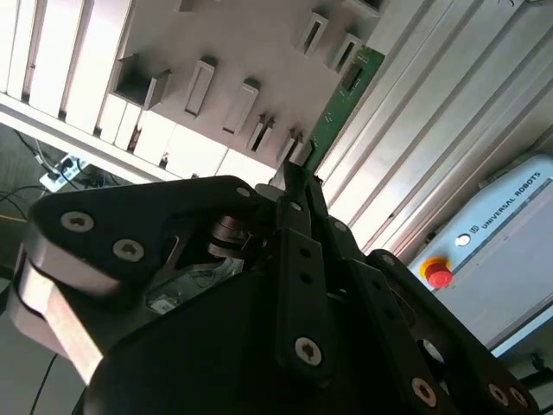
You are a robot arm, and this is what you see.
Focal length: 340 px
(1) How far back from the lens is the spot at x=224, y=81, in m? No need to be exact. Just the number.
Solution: 0.35
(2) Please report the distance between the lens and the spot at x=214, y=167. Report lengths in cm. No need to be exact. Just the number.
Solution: 40
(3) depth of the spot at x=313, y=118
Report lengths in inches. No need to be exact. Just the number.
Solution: 14
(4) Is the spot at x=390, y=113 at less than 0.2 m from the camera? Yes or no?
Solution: no
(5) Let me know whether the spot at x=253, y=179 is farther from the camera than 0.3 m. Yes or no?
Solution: yes
